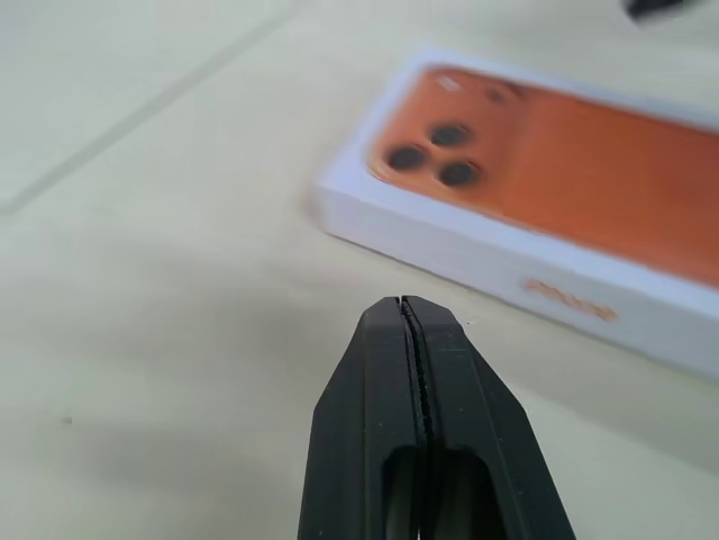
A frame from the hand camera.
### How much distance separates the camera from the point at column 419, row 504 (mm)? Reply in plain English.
The z-distance from the camera to the point at column 419, row 504 is 62 millimeters.

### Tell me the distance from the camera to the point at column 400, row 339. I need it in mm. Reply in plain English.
Measured from the camera, the point at column 400, row 339 is 73 millimeters away.

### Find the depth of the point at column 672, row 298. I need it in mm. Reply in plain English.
From the lens, the point at column 672, row 298 is about 123 millimeters away.

